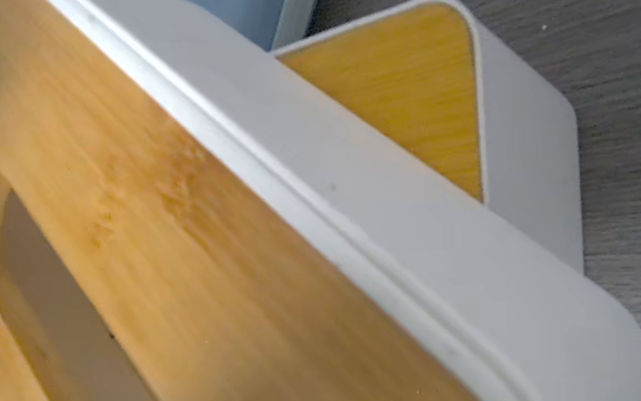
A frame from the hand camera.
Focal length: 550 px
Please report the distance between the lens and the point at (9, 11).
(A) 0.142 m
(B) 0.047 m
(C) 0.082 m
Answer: A
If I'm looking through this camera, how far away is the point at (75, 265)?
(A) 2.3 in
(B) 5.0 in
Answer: B
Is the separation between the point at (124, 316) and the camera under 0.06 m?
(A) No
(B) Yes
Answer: A
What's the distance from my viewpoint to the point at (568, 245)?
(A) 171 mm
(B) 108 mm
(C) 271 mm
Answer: A
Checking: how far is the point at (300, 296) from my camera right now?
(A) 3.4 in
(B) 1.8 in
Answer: A
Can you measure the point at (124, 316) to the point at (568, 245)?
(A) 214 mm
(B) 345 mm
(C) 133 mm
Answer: C
